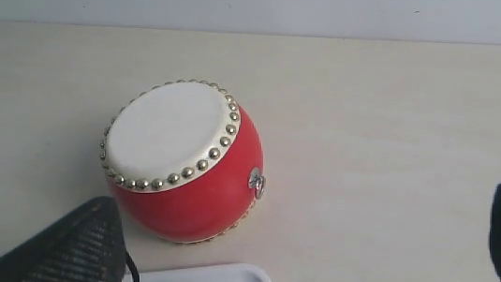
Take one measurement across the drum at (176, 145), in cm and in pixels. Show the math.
Actual size ~ 14.7 cm
Edge pixels: (149, 91), (220, 233)
Size in the image = sqrt((220 - 149)**2 + (233 - 91)**2) = 159 px
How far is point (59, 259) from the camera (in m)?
0.092
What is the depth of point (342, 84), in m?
0.557
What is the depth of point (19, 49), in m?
0.736
